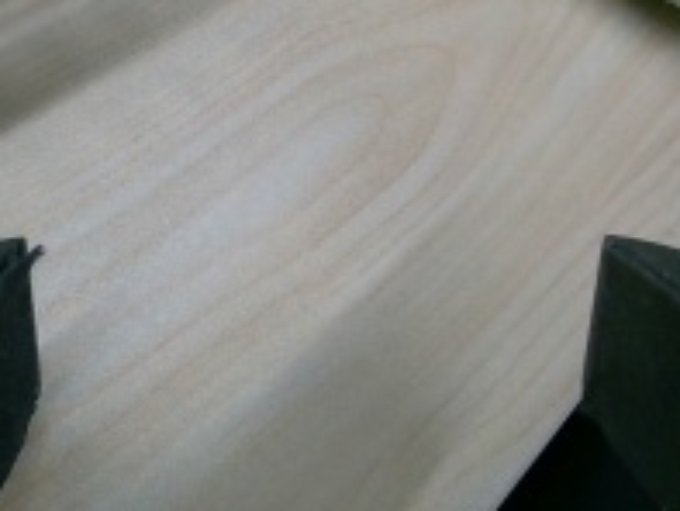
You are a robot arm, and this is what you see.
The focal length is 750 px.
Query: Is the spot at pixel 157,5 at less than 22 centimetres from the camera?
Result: Yes.
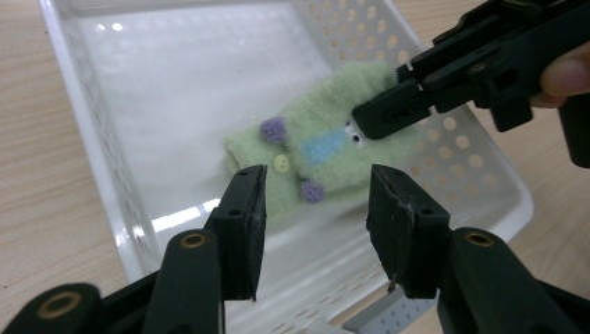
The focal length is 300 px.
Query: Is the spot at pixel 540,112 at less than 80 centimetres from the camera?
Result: Yes.
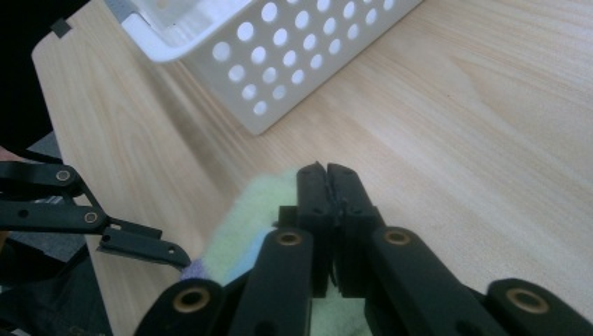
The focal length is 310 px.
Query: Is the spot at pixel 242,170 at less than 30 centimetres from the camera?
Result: Yes.
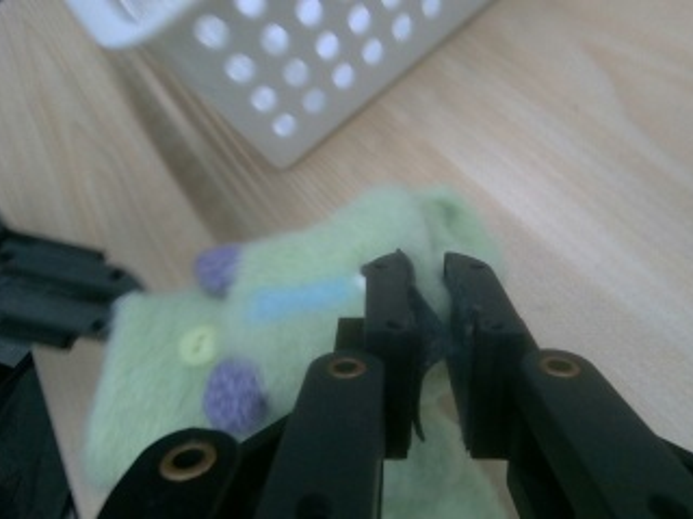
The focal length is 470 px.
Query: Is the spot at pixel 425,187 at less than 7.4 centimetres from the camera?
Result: No.
